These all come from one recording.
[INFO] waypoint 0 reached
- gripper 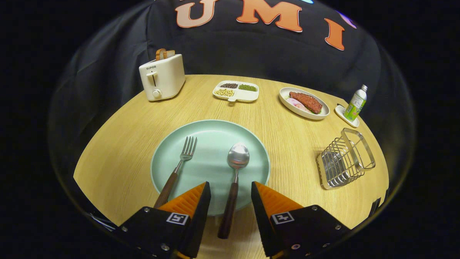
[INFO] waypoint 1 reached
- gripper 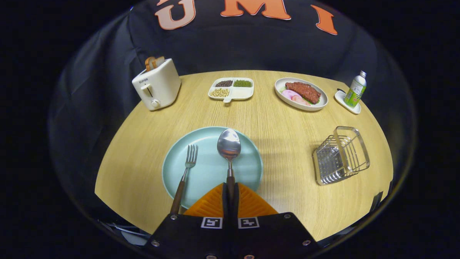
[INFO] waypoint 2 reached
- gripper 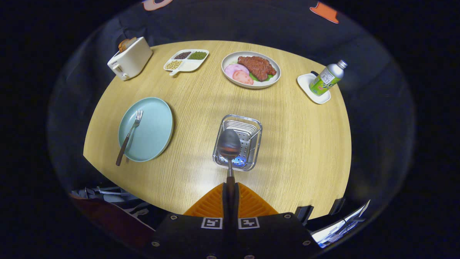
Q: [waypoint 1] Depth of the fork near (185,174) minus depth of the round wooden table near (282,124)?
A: -0.086 m
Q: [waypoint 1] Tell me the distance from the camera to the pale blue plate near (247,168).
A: 0.232 m
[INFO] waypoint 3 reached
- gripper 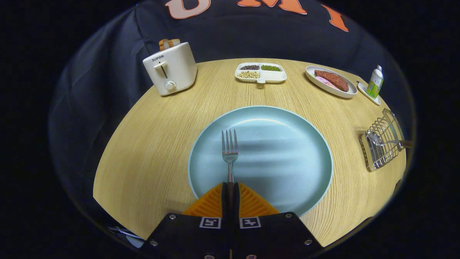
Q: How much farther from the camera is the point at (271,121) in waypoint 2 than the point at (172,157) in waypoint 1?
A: 0.073 m
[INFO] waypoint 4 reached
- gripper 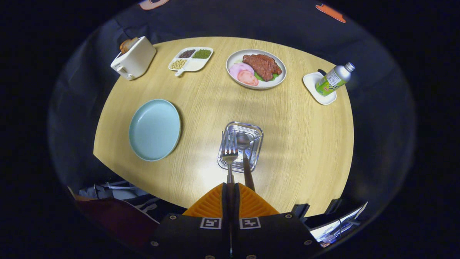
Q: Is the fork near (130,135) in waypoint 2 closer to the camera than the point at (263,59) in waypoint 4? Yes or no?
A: yes
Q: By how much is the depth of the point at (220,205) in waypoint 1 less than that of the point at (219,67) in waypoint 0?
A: 0.562 m
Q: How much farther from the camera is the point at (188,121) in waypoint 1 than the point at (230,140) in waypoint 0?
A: 0.098 m
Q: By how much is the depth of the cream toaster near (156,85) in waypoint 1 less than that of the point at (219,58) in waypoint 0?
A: 0.278 m
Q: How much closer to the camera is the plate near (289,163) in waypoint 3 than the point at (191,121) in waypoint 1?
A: 0.192 m
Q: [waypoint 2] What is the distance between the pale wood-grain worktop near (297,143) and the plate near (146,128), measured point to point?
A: 0.427 m
